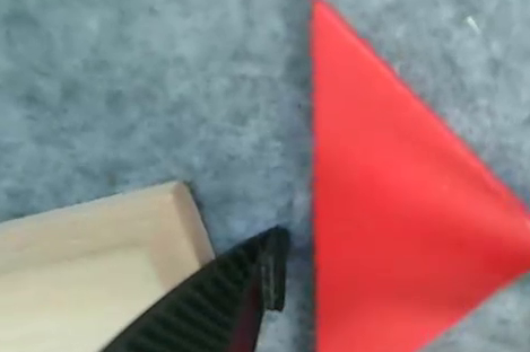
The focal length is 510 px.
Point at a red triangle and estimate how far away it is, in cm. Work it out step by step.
Position in the image: (422, 234)
Edges: (314, 207), (521, 203)
Size in pixels = sqrt((521 - 314)^2 + (207 - 203)^2) = 207 px
Actual size: about 4.3 cm
Depth = focal length * actual size / size in pixels = 510 * 4.3 / 207 = 10.6 cm
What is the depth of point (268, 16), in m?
0.102
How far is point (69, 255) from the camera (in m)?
0.115
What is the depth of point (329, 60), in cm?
10.1
